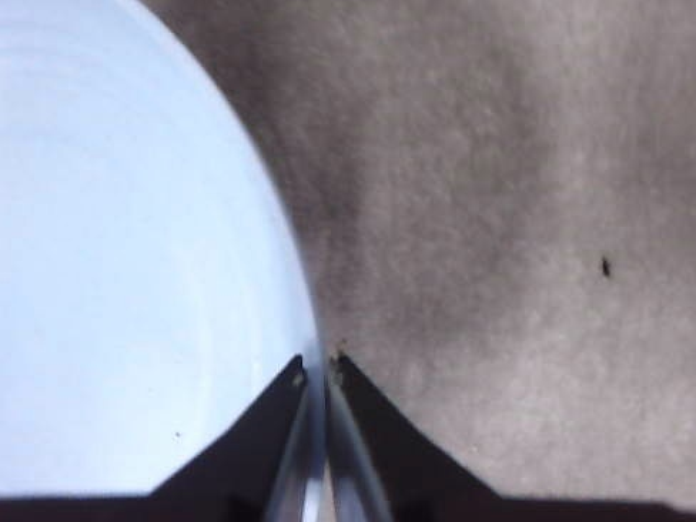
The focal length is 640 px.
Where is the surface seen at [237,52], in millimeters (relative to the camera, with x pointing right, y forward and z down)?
(-42, 243, -80)

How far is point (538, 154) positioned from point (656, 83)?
3.6 centimetres

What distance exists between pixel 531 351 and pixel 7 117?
16.4 centimetres

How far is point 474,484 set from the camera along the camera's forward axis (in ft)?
0.278

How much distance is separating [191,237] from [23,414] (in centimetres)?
8.1

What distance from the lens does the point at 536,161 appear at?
0.648 feet

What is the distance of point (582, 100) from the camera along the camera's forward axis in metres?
0.193

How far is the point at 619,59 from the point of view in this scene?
0.189 meters

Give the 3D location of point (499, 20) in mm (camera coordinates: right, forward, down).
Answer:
(48, 204, -76)

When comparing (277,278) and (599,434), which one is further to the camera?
(599,434)

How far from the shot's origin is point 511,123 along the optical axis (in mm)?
201

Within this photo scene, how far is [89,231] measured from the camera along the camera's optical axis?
0.173m

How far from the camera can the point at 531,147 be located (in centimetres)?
19.8

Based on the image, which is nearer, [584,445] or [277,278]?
[277,278]

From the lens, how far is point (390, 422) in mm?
100

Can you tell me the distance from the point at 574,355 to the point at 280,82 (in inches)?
5.41

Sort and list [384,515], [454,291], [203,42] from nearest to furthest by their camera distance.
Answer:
[384,515] → [454,291] → [203,42]

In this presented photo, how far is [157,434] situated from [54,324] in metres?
0.044

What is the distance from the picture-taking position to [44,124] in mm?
169

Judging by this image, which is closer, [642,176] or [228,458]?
[228,458]

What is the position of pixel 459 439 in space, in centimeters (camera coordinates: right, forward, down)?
(3.5, 20.6, 5.6)

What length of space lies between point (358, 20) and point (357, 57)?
0.043 feet

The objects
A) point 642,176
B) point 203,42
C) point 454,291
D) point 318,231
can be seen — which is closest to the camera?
point 642,176
